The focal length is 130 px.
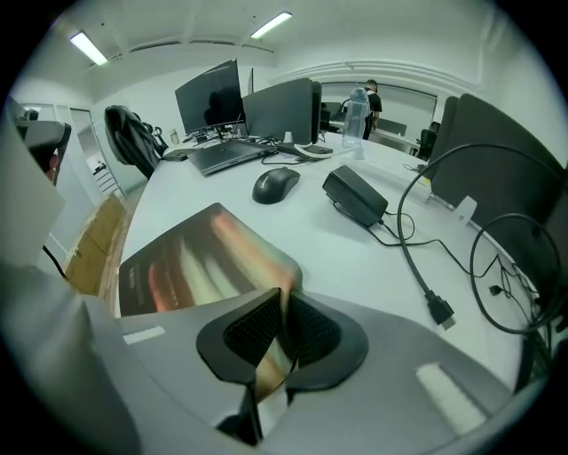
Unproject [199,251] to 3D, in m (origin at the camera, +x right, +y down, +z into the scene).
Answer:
(-0.103, 0.033, 0.143)

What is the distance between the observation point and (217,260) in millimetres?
135

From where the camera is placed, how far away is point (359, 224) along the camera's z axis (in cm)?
17.6

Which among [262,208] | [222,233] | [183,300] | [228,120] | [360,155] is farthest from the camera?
[228,120]

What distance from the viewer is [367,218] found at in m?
0.16

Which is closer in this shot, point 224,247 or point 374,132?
point 224,247

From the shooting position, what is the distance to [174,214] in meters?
0.21

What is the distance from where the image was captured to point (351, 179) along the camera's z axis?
166 millimetres

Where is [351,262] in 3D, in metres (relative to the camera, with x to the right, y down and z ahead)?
(0.073, 0.042, 0.136)

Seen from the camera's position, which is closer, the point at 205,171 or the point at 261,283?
the point at 261,283

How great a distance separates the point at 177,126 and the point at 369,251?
415.3 cm

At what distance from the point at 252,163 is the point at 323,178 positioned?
216 millimetres

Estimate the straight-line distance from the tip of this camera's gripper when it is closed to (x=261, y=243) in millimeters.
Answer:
59

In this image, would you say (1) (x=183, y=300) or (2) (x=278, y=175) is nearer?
(1) (x=183, y=300)

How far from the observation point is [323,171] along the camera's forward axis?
308mm

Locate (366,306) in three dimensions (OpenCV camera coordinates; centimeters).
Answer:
(7.6, 7.6, 10.2)

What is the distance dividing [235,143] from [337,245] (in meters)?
0.58

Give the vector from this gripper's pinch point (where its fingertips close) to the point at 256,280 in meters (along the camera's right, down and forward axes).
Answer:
(-0.022, 0.004, 0.023)

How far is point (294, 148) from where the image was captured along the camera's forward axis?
398 mm

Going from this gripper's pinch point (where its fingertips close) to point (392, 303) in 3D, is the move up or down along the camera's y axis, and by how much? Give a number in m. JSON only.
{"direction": "down", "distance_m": 0.025}

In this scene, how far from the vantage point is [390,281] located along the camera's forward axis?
0.12 metres

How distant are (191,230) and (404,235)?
0.31 m

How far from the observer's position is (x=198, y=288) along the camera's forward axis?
11.2 cm

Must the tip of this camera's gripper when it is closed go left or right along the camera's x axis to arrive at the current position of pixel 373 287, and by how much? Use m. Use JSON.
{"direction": "right", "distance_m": 0.096}

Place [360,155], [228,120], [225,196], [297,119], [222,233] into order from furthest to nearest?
[228,120]
[297,119]
[360,155]
[225,196]
[222,233]

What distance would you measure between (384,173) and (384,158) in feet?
0.93

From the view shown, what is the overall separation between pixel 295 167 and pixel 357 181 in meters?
0.20
